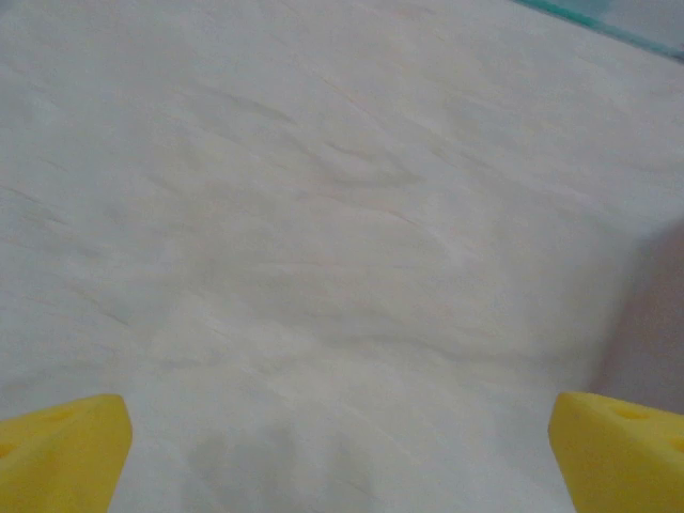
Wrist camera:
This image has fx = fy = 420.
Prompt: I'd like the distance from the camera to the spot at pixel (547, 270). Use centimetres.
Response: 27.5 centimetres

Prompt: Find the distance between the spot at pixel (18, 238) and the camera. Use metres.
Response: 0.233 metres

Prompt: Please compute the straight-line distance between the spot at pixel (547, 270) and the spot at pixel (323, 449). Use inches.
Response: 7.2 inches

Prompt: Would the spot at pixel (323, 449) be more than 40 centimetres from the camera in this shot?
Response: no

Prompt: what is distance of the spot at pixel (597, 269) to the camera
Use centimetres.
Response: 28.2 centimetres

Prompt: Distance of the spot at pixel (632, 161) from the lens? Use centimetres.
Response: 32.9 centimetres

